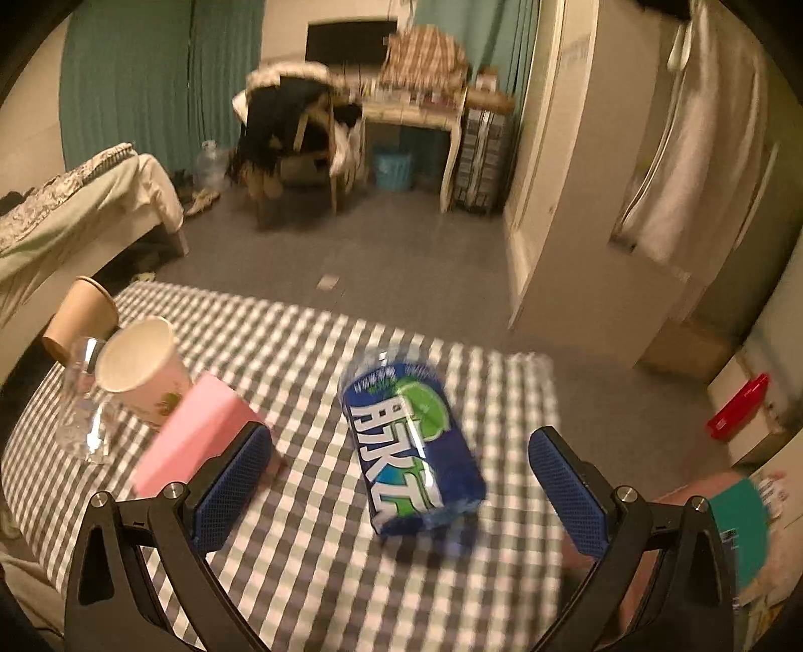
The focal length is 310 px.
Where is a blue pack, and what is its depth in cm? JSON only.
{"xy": [413, 447], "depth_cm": 14.8}
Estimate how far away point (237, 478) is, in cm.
7.7
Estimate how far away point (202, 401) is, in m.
0.161
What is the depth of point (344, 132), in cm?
140.6
